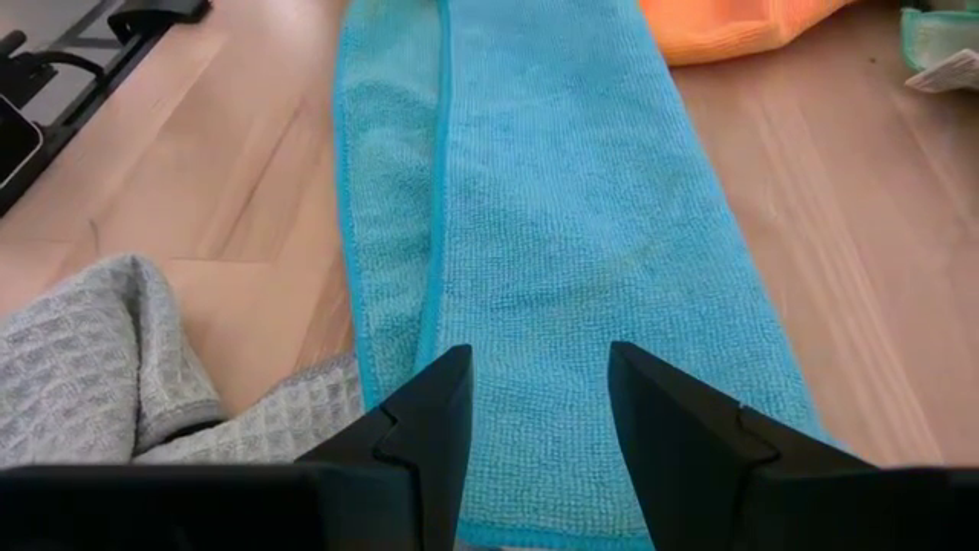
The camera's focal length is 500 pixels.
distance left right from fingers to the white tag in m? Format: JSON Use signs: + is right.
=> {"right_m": 0.202}
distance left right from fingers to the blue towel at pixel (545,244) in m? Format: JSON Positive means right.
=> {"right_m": 0.011}
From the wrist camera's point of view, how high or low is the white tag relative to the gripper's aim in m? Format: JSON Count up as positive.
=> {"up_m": 0.063}
